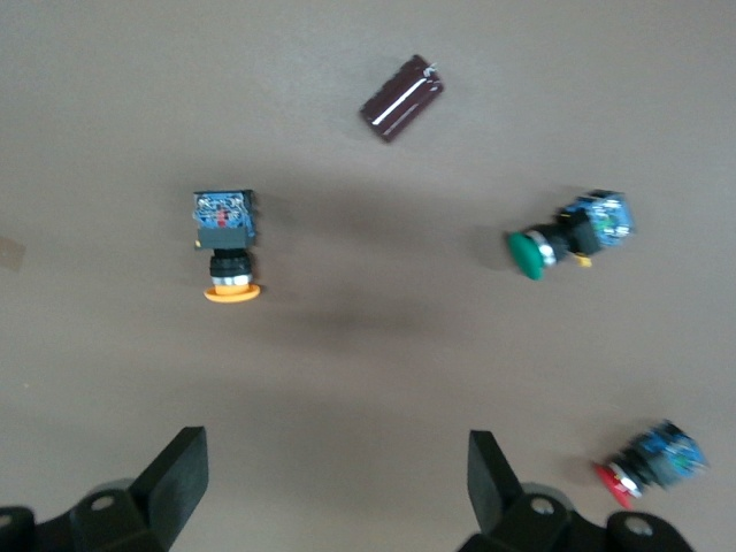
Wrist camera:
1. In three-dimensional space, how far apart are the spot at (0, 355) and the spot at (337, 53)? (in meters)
0.359 m
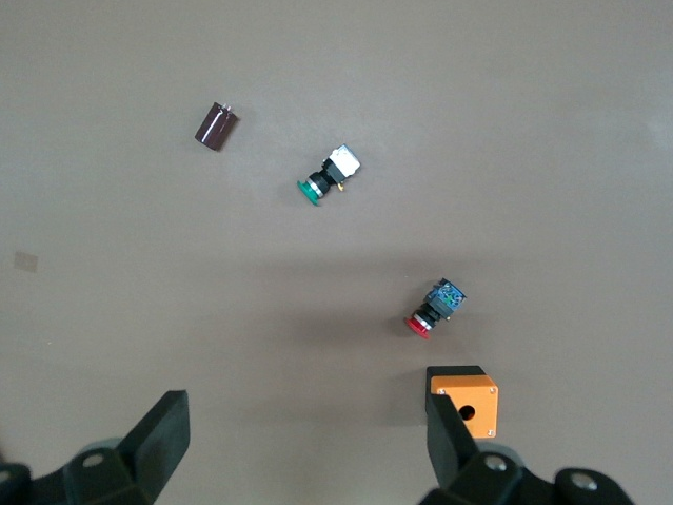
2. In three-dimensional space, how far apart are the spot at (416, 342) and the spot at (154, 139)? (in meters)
0.437 m
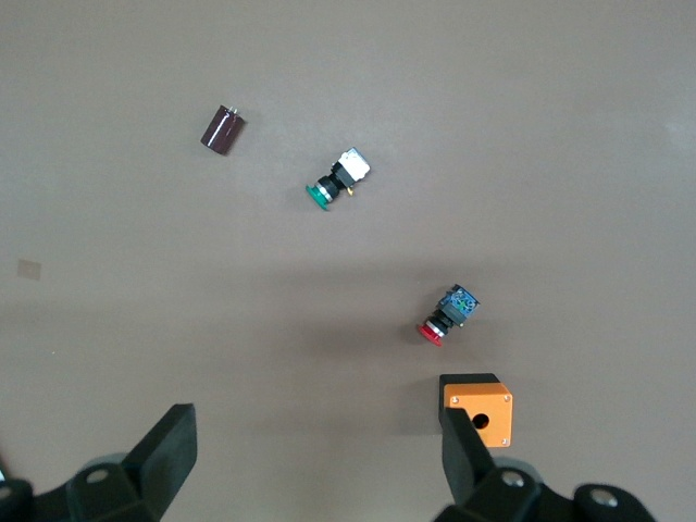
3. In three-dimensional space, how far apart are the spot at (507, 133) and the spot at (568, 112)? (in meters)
0.079 m
